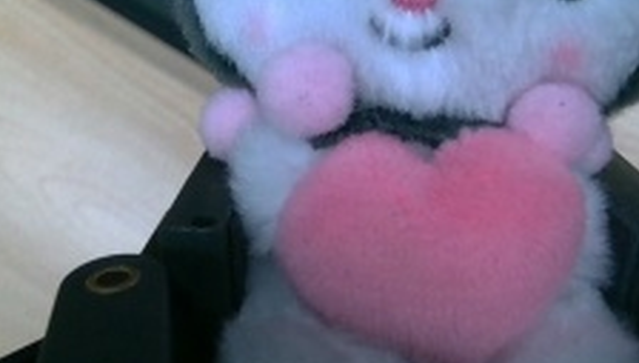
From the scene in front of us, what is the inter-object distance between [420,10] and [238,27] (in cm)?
2.3

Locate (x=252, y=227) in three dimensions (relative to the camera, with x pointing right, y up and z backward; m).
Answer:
(-0.009, -0.006, -0.083)

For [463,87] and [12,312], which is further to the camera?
[12,312]

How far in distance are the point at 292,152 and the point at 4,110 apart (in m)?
0.283

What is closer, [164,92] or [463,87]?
[463,87]

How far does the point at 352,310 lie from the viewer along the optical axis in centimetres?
7.2

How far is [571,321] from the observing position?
0.073m

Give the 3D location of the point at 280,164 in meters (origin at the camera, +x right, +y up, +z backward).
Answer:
(-0.005, 0.002, -0.080)

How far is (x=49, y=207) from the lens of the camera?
0.313m

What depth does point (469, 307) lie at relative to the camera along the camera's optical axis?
0.069 metres

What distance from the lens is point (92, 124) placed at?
30.9 cm

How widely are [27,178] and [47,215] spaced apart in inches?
0.83

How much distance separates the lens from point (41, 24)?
0.311 metres

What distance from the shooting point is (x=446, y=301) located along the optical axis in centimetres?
6.9

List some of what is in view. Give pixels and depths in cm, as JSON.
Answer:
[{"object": "plush toy", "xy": [420, 95], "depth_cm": 7.6}]

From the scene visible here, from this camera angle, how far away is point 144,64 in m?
0.305

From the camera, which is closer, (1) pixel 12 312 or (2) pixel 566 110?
(2) pixel 566 110
